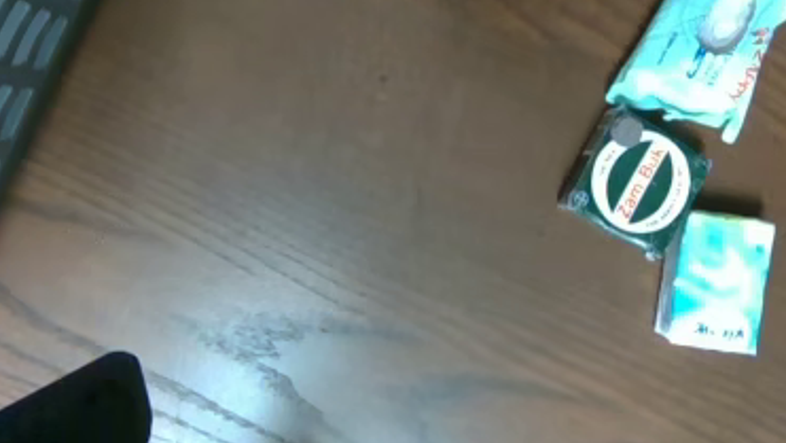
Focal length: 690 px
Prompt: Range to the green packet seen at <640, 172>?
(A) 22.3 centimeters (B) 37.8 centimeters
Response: B

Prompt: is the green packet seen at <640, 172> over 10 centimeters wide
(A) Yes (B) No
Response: B

